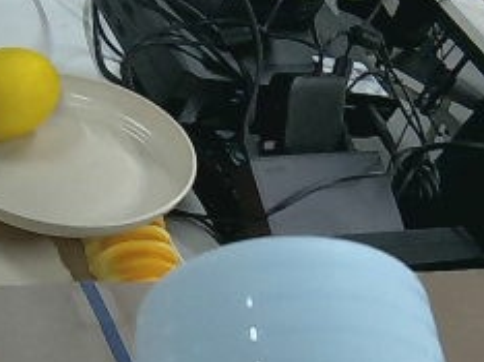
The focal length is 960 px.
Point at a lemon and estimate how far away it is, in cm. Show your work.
Pixel: (9, 89)
Endpoints: (7, 48), (7, 139)
Apparent size = 139 − 48 = 91 px
Physical size ≈ 6.7 cm
Distance from the camera = focal length × physical size / apparent size = 960 × 6.7 / 91 = 70.7 cm
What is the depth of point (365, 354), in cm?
15.6
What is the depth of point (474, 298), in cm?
80.0
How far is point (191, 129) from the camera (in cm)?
79.1
